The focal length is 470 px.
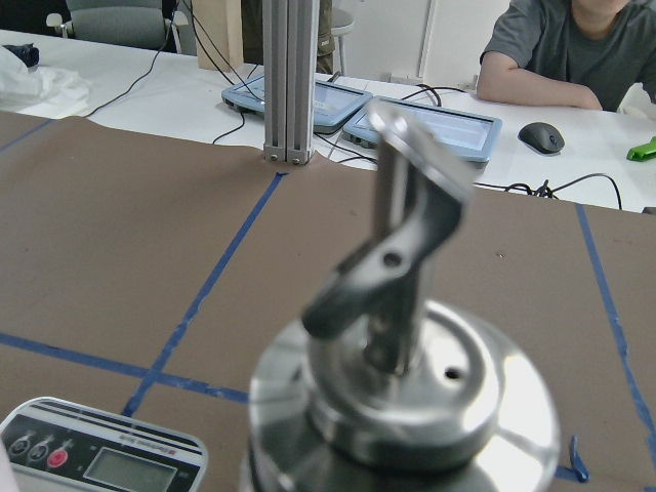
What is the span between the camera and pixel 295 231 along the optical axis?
1.823 feet

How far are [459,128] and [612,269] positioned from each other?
1.755ft

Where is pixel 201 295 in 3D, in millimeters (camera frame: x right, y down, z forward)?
(-125, 50, 462)

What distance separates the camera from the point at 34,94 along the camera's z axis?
1032 mm

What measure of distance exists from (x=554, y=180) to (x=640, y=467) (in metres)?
0.642

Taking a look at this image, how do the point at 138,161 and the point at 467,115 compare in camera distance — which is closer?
the point at 138,161

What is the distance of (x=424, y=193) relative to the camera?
0.143 metres

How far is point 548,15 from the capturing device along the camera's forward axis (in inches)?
45.97

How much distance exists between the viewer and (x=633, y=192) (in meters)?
0.871

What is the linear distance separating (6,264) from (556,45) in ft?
4.161

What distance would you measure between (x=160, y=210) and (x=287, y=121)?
202mm

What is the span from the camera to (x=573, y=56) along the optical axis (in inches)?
47.48

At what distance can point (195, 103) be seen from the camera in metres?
1.108

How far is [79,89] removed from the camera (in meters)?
1.097

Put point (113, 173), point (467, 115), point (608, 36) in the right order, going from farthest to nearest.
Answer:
point (608, 36) > point (467, 115) > point (113, 173)

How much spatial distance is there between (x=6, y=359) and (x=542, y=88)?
122.7cm

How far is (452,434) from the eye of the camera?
0.540ft

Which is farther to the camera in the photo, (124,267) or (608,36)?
(608,36)

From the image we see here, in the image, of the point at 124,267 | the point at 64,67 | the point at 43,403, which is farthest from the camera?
the point at 64,67

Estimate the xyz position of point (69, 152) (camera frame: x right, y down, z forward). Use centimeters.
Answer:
(-37.1, -13.2, 67.6)

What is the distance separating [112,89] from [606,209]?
1.079m

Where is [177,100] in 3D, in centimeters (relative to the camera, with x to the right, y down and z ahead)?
(-35.4, -33.5, 110.7)

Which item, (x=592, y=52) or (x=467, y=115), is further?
(x=592, y=52)
